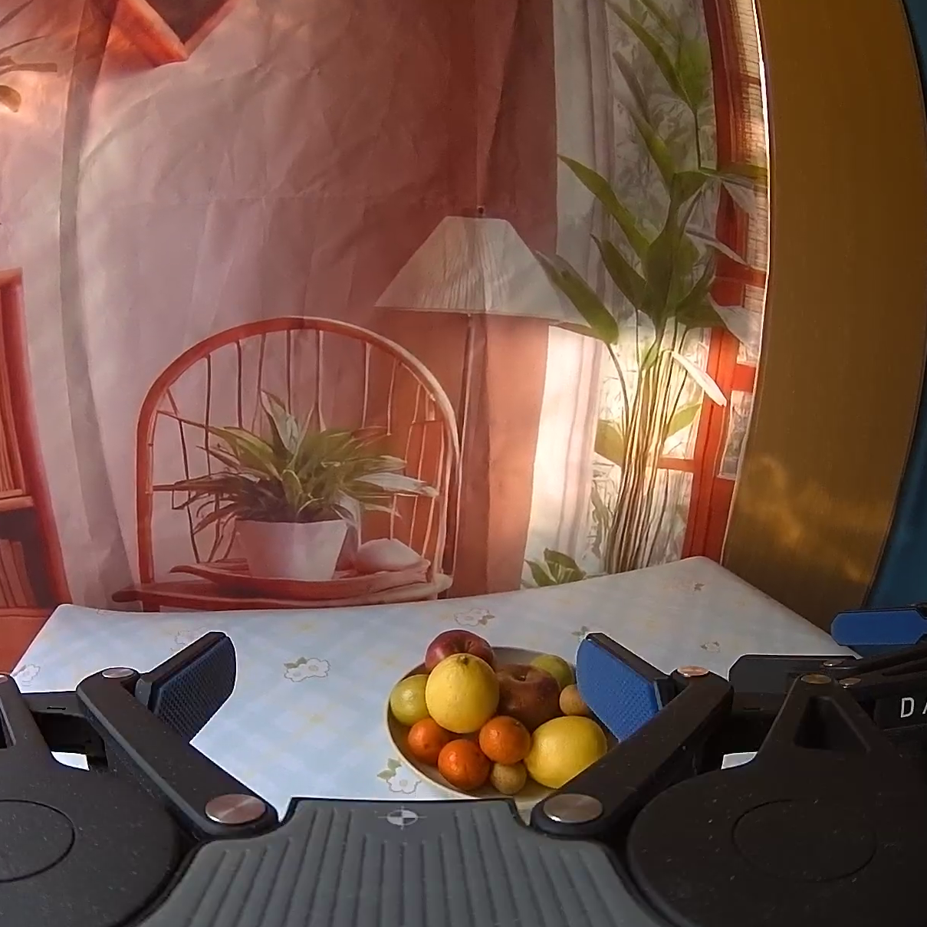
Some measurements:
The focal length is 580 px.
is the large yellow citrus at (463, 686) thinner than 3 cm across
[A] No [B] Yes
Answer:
[A]
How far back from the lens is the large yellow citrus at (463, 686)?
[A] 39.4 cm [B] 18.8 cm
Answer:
[A]
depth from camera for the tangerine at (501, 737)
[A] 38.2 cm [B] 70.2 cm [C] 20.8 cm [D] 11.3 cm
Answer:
[A]
